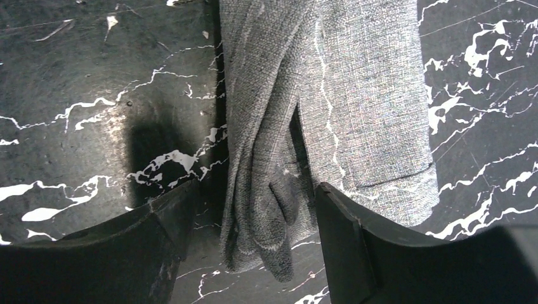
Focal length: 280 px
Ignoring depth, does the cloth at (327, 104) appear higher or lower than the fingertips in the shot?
higher

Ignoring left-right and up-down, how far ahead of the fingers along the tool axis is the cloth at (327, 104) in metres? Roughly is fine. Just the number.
0.03

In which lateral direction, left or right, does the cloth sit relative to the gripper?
right

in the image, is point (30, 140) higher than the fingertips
yes

